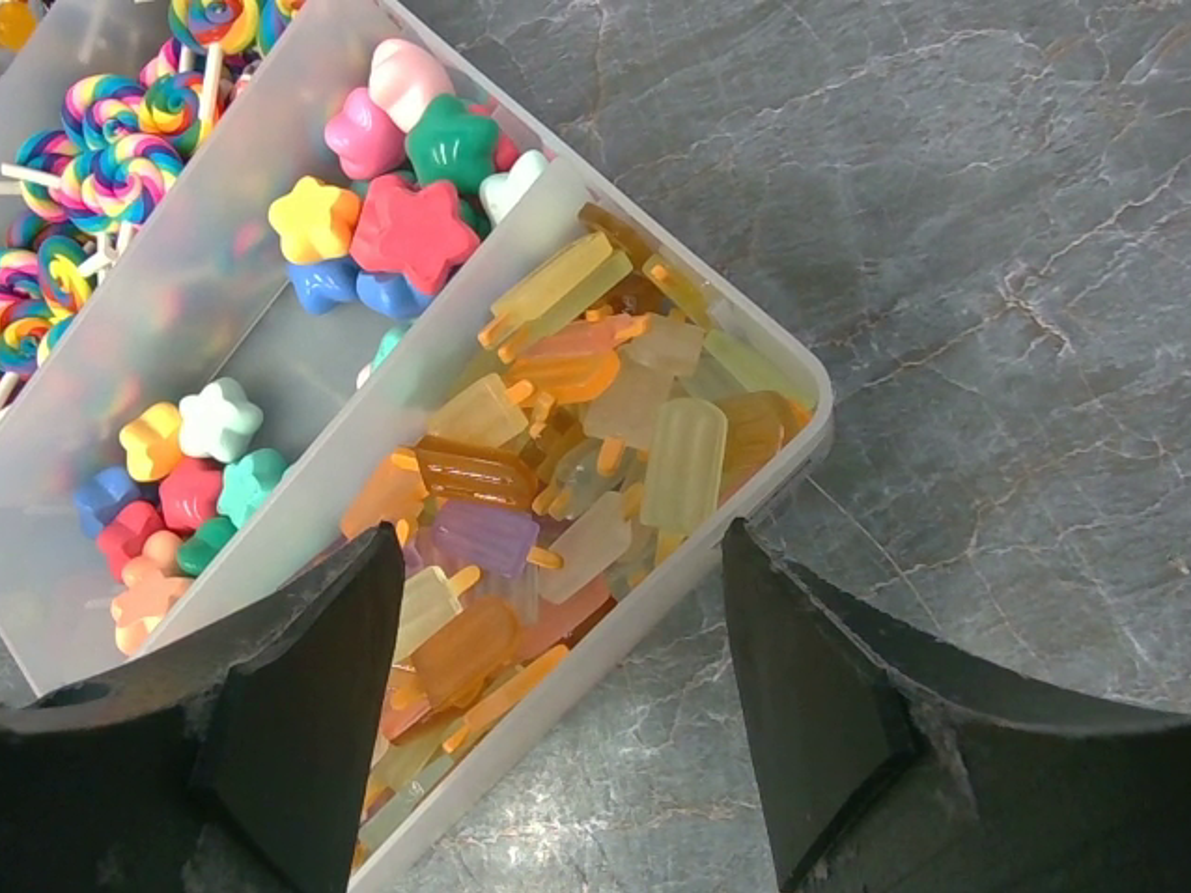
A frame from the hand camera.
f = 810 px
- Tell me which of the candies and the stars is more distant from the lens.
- the candies
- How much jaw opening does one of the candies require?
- around 1.8 cm
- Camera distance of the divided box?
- around 20.1 cm
